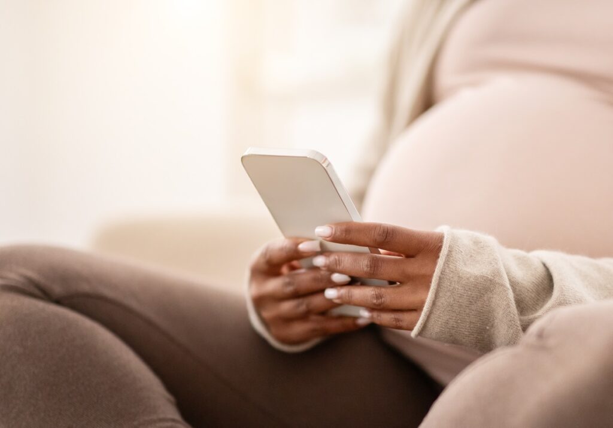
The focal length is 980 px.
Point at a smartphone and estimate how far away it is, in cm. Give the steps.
Location: (305, 199)
Edges: (257, 147), (379, 285)
Size in the image = sqrt((379 - 257)^2 + (285 - 147)^2) = 184 px
Actual size: about 12.5 cm
Distance from the camera = focal length * actual size / size in the image = 980 * 12.5 / 184 = 66.6 cm
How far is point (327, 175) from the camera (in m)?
0.631
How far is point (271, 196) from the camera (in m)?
0.692
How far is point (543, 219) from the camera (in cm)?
74.8
